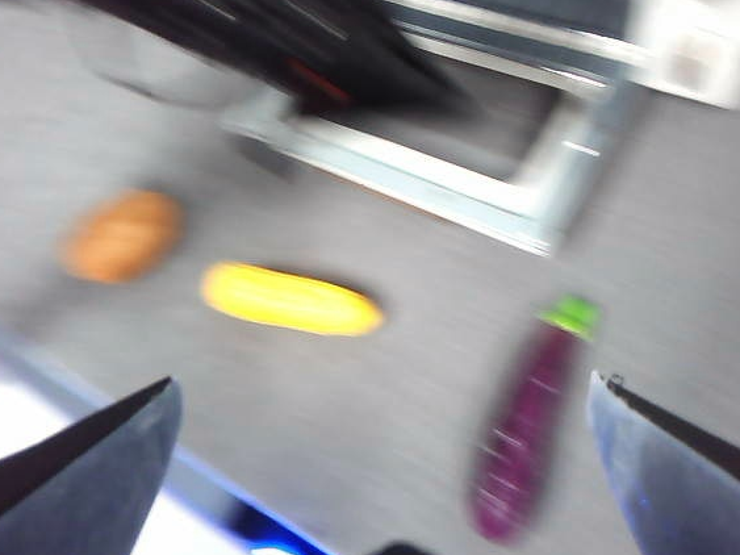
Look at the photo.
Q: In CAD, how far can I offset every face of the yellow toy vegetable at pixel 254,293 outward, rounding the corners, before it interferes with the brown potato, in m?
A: 0.036 m.
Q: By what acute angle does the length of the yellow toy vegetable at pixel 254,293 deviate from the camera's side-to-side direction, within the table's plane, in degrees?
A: 20°.
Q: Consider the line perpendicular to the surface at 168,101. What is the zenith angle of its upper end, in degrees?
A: 0°.
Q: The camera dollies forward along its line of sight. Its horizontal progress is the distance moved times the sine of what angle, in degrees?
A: 25°.
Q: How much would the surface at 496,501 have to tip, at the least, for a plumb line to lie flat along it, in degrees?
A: 82°.
